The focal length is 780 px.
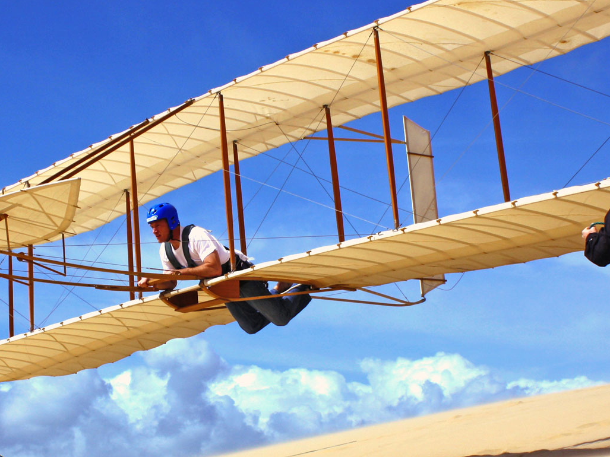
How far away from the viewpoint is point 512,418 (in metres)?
11.5

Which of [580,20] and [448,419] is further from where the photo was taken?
[448,419]

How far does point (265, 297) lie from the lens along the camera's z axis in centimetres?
860

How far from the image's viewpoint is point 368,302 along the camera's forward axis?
32.0ft

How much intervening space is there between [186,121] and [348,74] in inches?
101

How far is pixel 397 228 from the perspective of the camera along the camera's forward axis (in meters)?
7.94

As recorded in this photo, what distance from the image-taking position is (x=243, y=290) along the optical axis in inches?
343

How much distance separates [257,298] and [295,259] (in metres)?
0.82

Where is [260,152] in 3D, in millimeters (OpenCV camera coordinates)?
(-715, -1198, 12248)

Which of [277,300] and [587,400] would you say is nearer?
[277,300]

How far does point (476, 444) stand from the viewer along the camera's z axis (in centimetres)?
933

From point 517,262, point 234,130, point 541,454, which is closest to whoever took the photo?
point 541,454

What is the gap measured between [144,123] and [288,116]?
7.50 feet

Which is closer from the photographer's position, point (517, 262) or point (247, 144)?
point (517, 262)

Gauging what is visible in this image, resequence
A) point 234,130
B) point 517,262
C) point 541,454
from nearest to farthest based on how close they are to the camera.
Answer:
point 541,454, point 517,262, point 234,130

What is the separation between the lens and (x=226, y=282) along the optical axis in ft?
28.0

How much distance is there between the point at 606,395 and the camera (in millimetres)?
12600

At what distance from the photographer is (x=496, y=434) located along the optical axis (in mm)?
9897

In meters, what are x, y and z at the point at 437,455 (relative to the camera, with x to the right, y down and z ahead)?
(1.47, 2.56, 8.96)

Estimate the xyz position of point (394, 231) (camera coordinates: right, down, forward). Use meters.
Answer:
(0.84, 0.03, 7.72)

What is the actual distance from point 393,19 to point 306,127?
2.77 meters

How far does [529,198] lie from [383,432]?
759 centimetres

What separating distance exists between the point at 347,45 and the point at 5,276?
208 inches
